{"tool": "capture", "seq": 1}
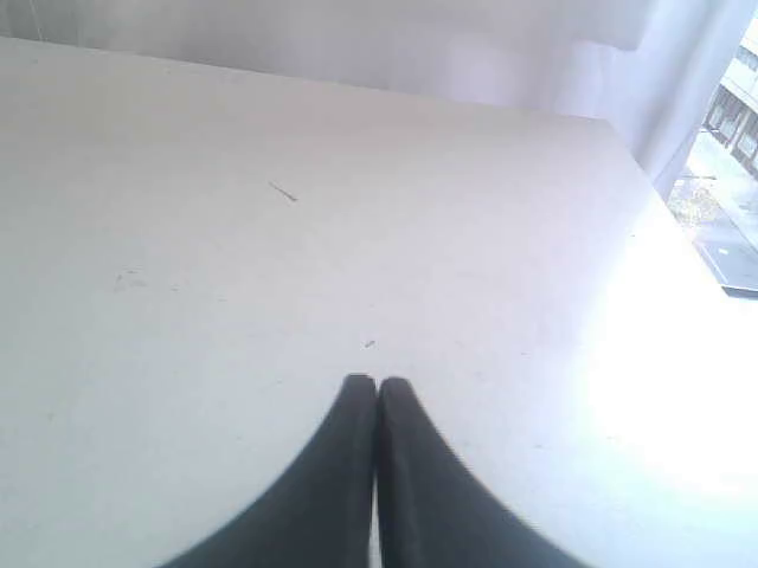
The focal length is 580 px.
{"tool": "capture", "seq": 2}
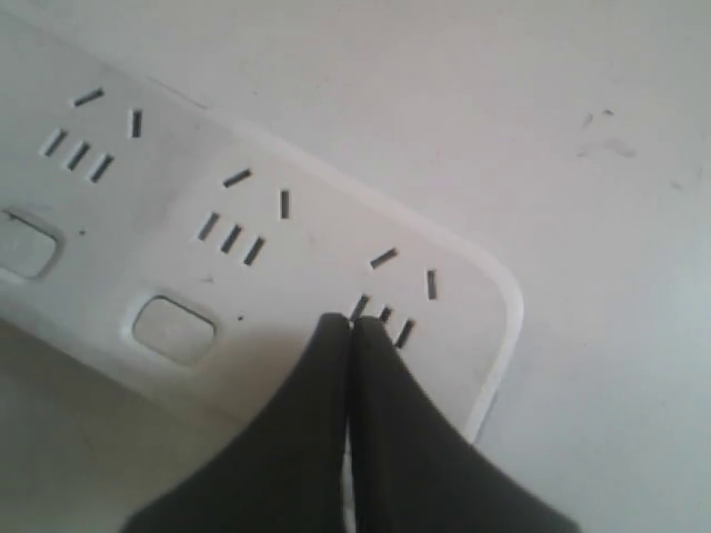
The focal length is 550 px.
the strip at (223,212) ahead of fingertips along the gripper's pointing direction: 3.1 cm
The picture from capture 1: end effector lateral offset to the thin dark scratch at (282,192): Left: 7.1 cm
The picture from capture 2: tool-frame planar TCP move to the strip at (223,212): Left: 3.2 cm, up: 3.0 cm
